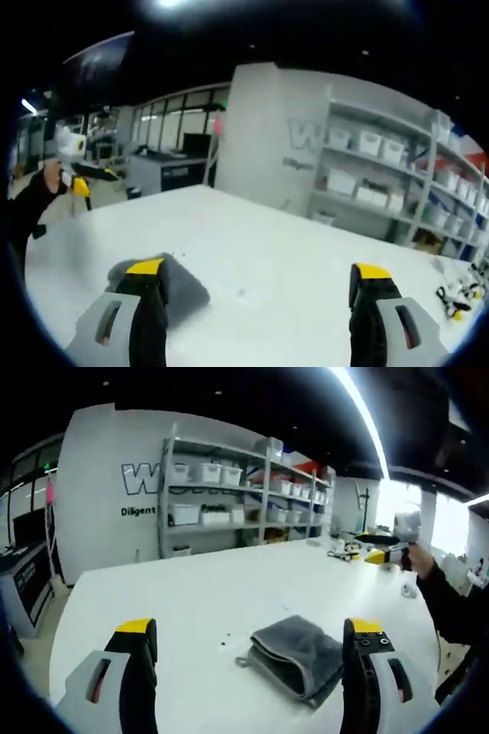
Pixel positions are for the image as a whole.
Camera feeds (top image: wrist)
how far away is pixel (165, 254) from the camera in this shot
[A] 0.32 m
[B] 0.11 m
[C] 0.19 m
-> A
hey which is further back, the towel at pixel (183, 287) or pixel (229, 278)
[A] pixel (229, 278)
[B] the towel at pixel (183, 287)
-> A
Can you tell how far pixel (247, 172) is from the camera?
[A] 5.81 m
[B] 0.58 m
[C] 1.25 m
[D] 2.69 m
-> D
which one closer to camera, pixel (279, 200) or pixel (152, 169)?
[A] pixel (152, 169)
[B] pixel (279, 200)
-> A
